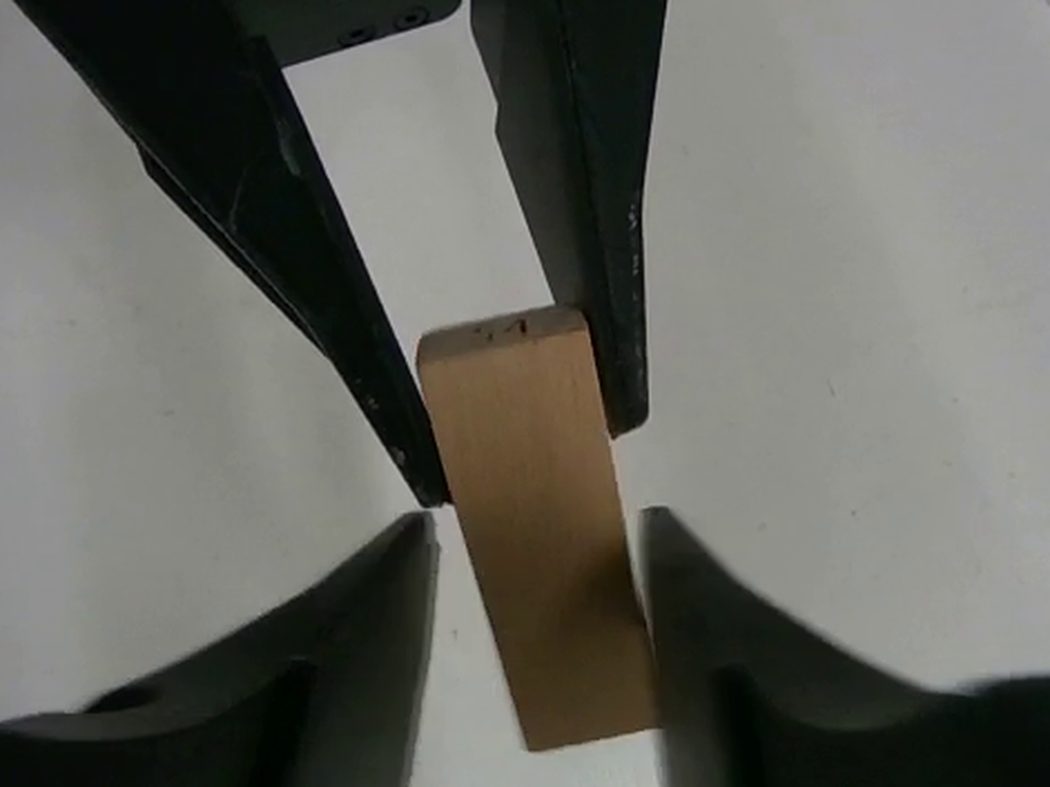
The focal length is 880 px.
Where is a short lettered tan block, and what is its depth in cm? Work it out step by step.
Location: (507, 382)
Edges: (467, 544), (620, 514)
Apparent size = sqrt((620 - 467)**2 + (544 - 514)**2) = 156 px
Real size ~ 2.4 cm
Distance from the camera = focal length * real size / apparent size = 880 * 2.4 / 156 = 13.5 cm
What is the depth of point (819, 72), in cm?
49.8
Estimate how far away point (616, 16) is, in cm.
10.6
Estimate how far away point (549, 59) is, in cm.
11.4
